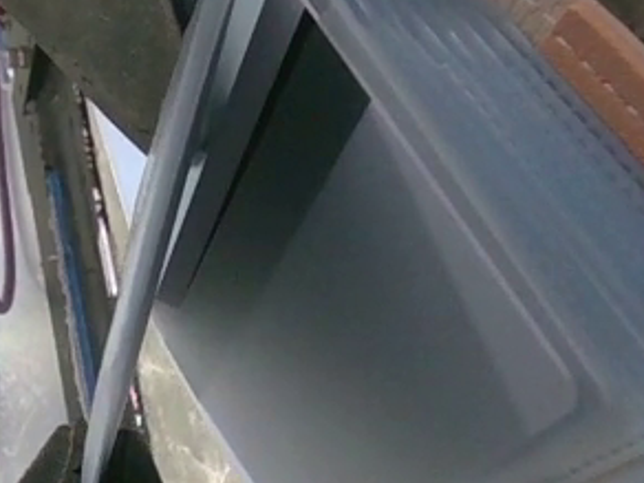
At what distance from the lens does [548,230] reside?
100 millimetres

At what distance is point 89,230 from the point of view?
1.313 ft

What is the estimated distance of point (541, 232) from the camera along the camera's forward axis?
0.329 ft

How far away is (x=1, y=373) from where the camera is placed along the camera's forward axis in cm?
71.0

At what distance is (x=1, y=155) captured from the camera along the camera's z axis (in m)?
0.58

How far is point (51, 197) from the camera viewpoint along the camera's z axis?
0.44m

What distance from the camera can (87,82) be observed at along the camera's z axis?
5.95 inches

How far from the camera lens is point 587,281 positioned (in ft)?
0.32

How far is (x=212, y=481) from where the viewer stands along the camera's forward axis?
0.914ft
